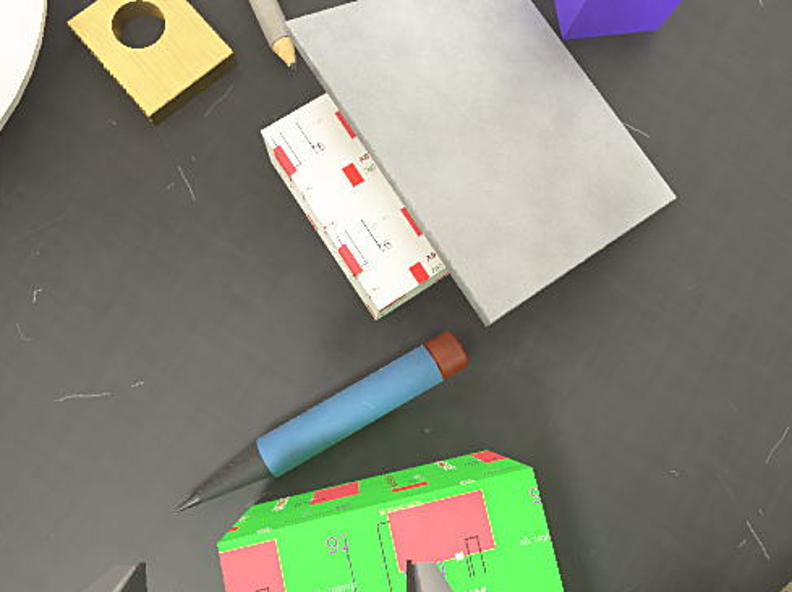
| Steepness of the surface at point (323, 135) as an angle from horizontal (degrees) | 0 deg |
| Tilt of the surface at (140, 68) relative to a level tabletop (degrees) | 0 deg |
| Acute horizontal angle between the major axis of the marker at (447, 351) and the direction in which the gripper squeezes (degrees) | 30 deg |
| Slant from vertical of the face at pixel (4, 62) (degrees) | 72 deg |
